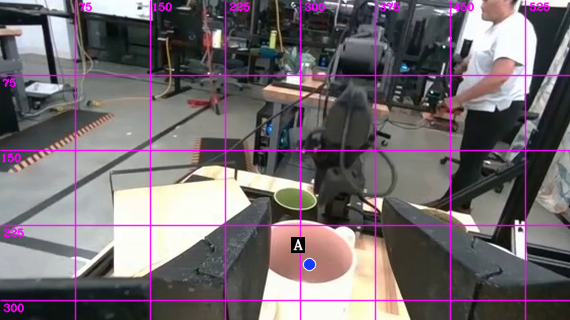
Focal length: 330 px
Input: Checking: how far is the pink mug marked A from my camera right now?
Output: 0.357 m
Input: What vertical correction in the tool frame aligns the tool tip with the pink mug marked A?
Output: down by 0.179 m
